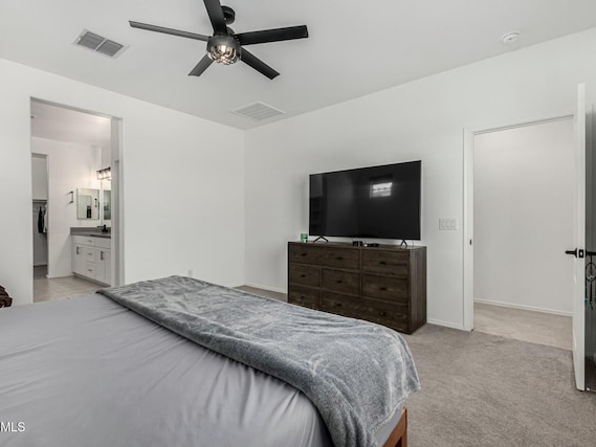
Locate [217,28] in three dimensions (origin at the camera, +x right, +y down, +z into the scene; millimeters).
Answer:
(-549, -1320, 2102)

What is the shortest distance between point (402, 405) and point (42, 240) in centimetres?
811

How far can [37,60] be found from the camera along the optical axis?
297 centimetres

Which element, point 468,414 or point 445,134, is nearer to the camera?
point 468,414

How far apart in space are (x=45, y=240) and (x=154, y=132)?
471cm

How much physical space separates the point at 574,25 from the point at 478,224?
7.97ft

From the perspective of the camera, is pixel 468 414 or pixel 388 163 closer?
pixel 468 414

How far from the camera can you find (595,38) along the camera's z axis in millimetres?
2650

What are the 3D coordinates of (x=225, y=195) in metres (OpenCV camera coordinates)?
(-1.18, -0.46, 5.05)

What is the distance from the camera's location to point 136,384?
89 cm

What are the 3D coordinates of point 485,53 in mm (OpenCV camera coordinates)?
(1760, -1599, 3025)

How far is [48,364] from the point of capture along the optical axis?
100cm

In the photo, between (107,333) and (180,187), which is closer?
(107,333)

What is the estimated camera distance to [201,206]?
4.70 metres

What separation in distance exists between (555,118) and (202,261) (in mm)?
4389

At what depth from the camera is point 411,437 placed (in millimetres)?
1663

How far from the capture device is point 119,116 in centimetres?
380

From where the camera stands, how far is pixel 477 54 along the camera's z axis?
9.98ft

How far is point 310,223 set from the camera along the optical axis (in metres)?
4.21

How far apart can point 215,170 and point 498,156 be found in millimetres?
4014

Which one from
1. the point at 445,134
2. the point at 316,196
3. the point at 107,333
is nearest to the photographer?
the point at 107,333

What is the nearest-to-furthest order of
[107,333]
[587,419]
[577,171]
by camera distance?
[107,333]
[587,419]
[577,171]

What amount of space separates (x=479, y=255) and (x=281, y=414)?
4404mm
